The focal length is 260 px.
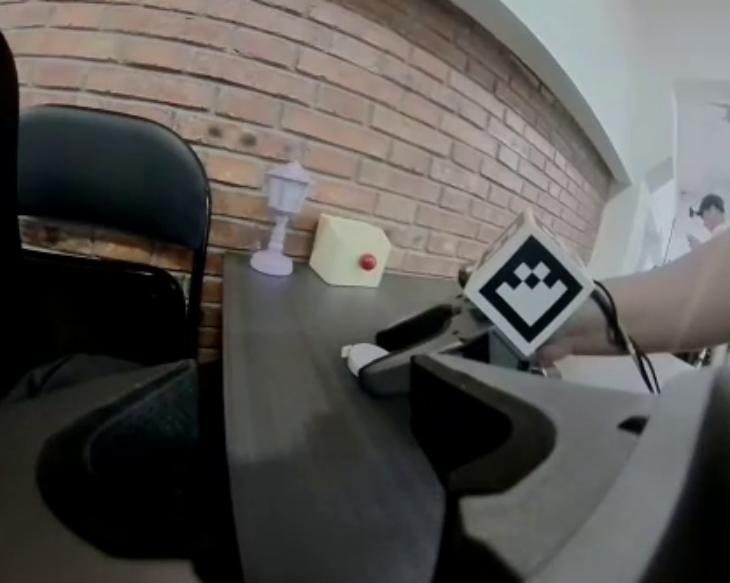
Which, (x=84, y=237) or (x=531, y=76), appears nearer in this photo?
(x=84, y=237)

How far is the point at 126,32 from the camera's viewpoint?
0.186 m

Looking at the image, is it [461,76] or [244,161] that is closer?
[244,161]

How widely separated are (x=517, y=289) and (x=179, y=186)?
0.453 meters

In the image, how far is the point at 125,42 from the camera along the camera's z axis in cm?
19.5

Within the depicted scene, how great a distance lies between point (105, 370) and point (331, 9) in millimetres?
649

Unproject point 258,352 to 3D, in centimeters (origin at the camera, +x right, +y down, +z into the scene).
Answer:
(-9.8, 6.1, 23.8)

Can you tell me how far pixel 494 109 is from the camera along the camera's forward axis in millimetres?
623

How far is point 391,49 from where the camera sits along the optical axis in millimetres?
424

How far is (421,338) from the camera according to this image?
29.1 centimetres

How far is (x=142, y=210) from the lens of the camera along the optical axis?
312 mm

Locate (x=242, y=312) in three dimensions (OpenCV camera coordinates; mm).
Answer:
(-139, 28, 286)

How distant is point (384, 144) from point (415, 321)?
0.407 m

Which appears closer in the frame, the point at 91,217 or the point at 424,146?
the point at 91,217

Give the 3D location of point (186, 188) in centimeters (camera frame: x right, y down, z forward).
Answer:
(-28.3, -15.9, 33.6)

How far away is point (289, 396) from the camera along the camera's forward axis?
205mm

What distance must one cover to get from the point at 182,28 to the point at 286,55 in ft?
0.644

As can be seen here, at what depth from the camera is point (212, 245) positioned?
1.413 feet

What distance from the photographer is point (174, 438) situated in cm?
7.9

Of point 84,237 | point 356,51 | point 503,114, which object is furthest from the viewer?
point 503,114

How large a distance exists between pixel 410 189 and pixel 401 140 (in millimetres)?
115

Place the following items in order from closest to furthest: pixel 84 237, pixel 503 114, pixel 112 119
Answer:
pixel 112 119, pixel 84 237, pixel 503 114

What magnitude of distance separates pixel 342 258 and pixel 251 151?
254 millimetres
